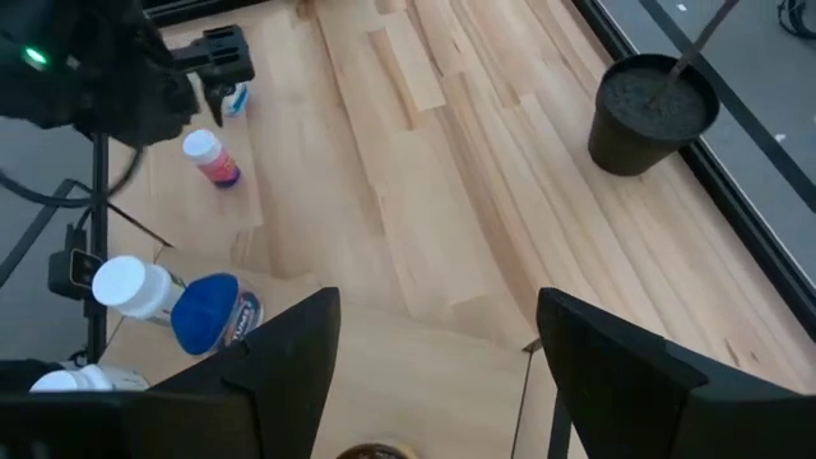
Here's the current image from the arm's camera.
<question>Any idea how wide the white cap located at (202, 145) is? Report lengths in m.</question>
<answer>That'd be about 0.042 meters.</answer>
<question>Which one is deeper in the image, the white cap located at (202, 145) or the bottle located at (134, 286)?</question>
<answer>The white cap.</answer>
